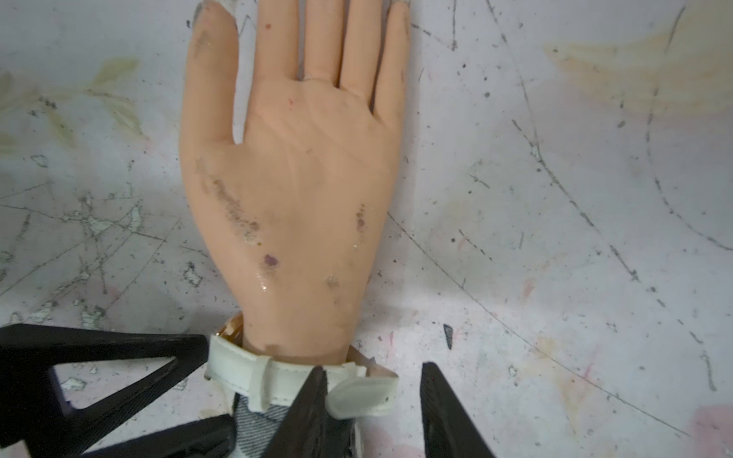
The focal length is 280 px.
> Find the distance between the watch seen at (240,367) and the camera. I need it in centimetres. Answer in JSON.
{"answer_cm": 11.3}
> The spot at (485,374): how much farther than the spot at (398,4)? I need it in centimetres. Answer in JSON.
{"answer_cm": 2.6}
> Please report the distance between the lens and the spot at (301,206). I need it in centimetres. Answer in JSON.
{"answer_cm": 11.1}
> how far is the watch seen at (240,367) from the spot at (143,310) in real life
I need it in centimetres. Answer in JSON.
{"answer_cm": 10.0}
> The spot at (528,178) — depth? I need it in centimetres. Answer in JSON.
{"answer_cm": 13.5}
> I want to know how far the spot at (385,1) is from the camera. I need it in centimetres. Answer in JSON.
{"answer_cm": 13.3}
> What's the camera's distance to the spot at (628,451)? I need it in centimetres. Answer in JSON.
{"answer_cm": 14.3}
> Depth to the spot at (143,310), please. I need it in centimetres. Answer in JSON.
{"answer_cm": 17.0}
